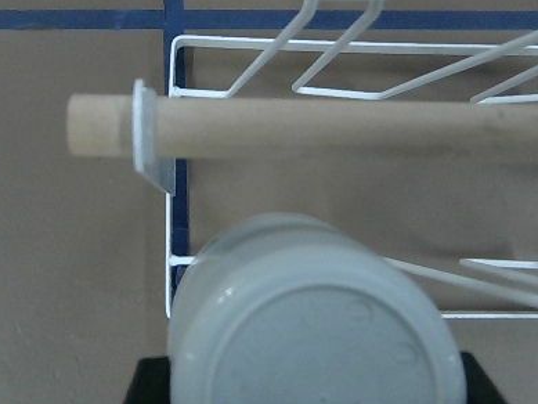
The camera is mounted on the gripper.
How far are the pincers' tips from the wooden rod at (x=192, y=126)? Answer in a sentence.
The wooden rod at (x=192, y=126) sits 73 millimeters from the gripper's fingertips.
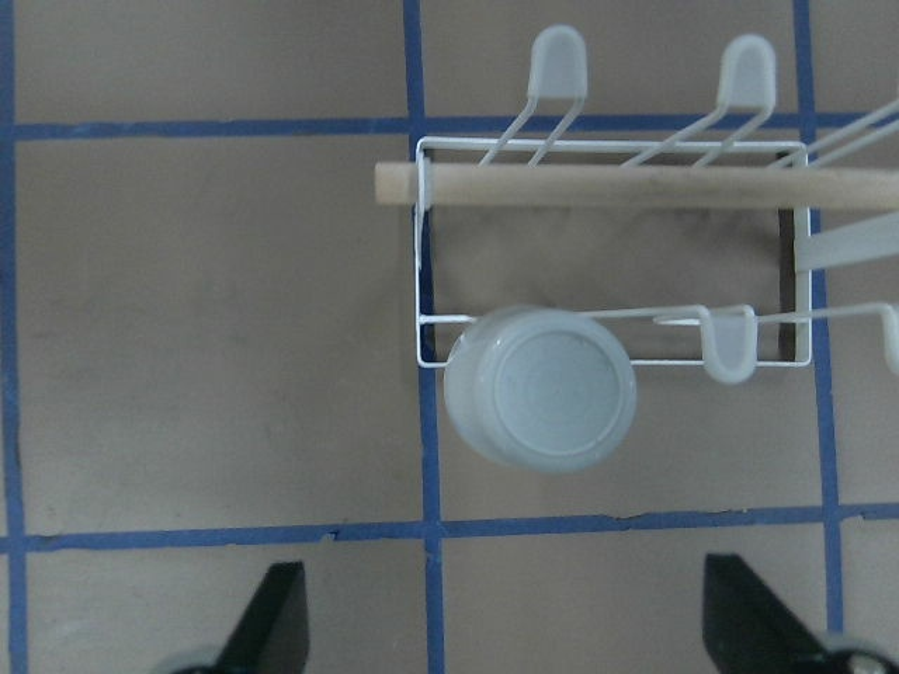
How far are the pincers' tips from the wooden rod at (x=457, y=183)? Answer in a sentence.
The wooden rod at (x=457, y=183) sits 116 millimeters from the gripper's fingertips.
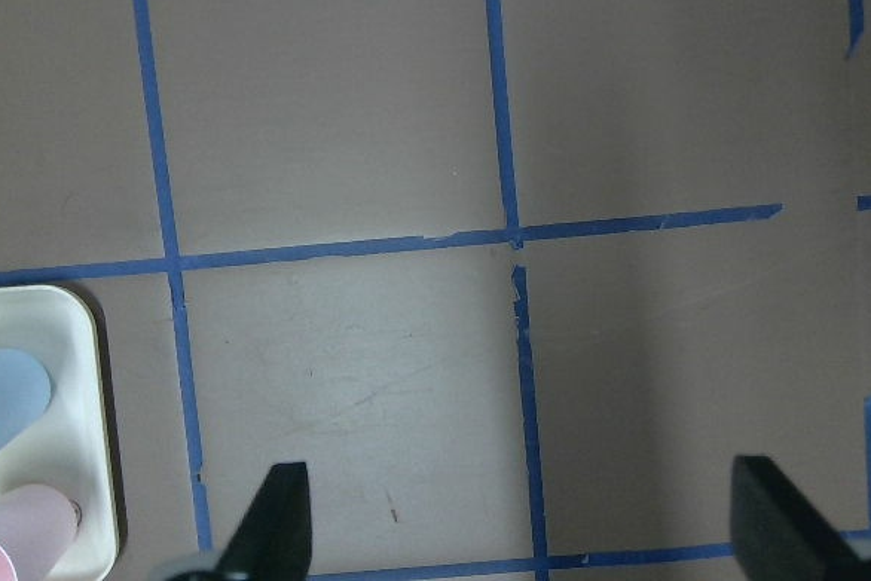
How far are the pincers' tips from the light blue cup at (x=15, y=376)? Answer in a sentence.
The light blue cup at (x=15, y=376) sits 430 millimeters from the gripper's fingertips.
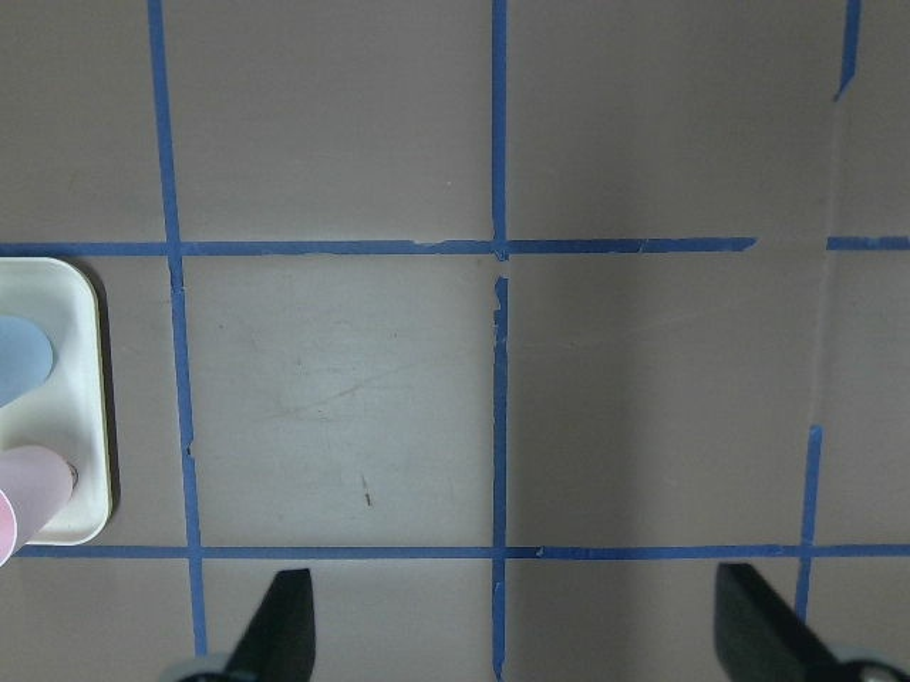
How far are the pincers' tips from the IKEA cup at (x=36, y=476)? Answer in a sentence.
The IKEA cup at (x=36, y=476) sits 441 millimeters from the gripper's fingertips.
